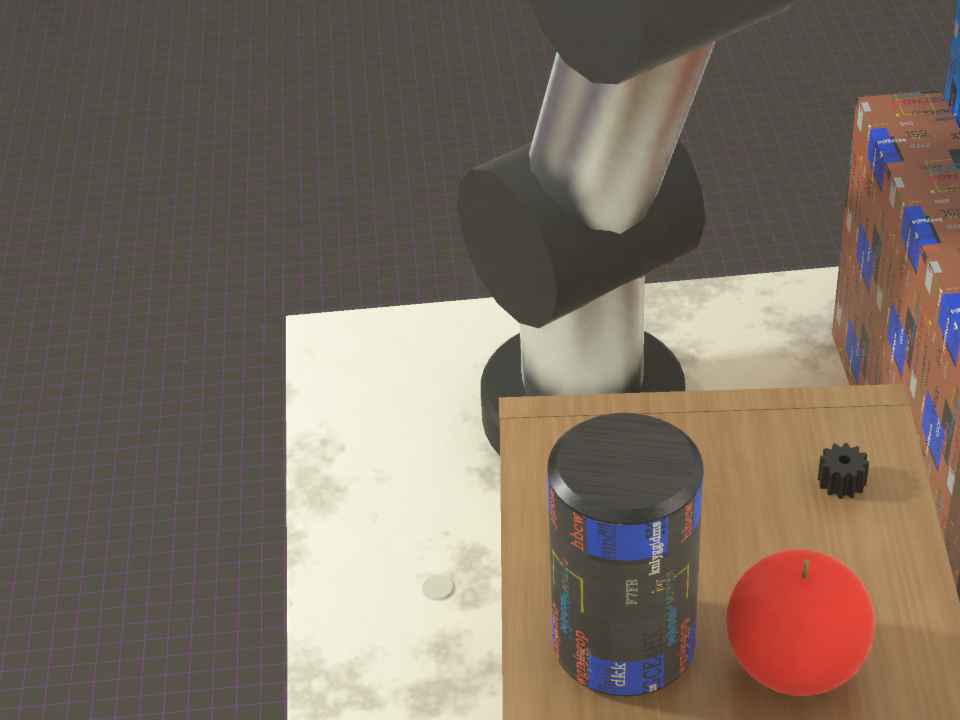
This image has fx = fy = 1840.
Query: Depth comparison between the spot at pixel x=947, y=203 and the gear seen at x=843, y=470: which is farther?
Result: the spot at pixel x=947, y=203
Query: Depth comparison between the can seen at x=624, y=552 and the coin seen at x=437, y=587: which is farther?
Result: the coin
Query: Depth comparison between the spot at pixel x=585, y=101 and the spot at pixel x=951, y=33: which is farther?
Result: the spot at pixel x=951, y=33
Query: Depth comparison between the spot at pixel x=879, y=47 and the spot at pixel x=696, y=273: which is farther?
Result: the spot at pixel x=879, y=47
